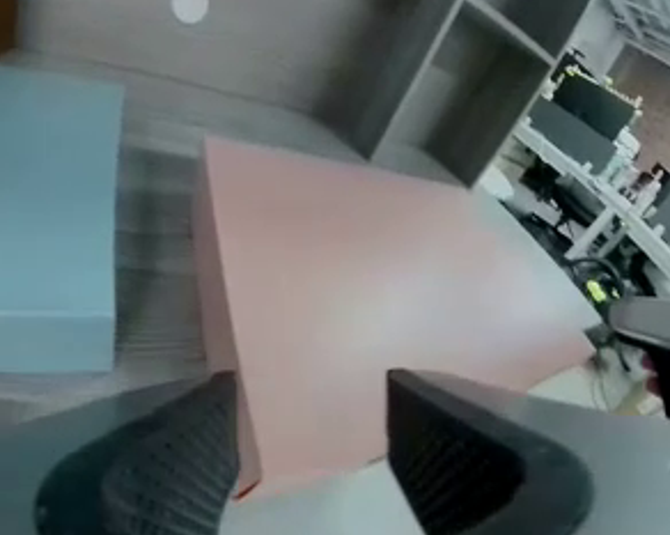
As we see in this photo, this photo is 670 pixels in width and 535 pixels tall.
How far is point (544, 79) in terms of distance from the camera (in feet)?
1.601

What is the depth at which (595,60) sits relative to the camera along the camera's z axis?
3.607 metres

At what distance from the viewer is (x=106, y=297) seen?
13.5 centimetres

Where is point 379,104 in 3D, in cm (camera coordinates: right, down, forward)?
(7.1, -24.5, 48.1)

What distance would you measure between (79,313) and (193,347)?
0.280 feet

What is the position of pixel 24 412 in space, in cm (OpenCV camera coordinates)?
(-15.1, 8.0, 13.2)

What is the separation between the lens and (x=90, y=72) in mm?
338

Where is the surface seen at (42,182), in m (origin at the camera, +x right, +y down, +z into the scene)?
(-0.159, -0.040, 0.146)

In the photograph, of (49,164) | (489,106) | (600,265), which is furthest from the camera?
(600,265)

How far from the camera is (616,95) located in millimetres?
1740

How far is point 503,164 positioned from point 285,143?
274.0cm

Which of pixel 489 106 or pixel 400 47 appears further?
pixel 489 106

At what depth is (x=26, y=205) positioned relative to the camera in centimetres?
13.4

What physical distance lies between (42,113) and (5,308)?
0.516 ft

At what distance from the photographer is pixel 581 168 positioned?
196.4cm

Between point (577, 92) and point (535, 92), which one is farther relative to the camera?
point (577, 92)

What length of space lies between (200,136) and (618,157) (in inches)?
98.23

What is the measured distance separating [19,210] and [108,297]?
0.069 metres

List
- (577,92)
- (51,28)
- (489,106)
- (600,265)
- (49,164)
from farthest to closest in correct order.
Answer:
(577,92)
(600,265)
(489,106)
(51,28)
(49,164)

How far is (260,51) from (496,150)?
453 millimetres

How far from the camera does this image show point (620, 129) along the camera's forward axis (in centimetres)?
175.9

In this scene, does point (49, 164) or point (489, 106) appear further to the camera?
point (489, 106)

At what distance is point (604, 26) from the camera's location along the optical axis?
3.222 m
